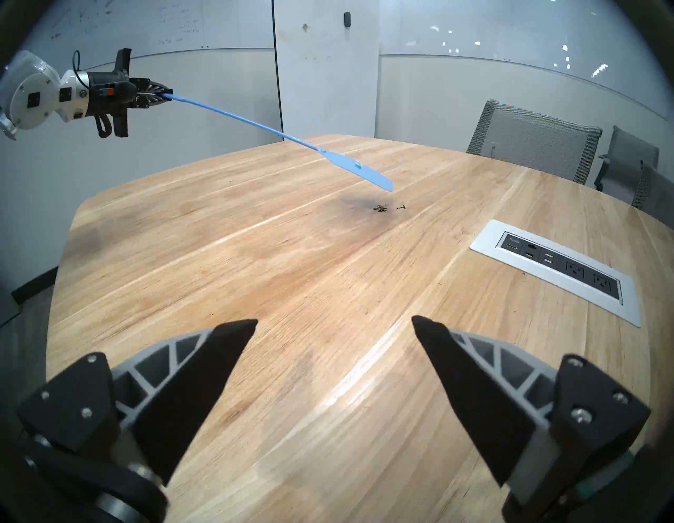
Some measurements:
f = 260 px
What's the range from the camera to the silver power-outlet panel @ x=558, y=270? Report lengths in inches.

~11.8 inches

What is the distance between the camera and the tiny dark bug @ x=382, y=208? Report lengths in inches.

~17.5 inches

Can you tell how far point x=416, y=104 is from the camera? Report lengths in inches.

~96.2 inches

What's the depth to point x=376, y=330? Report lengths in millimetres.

~233 millimetres

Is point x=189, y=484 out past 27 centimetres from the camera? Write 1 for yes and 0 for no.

0

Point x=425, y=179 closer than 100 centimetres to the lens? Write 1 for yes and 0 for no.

1

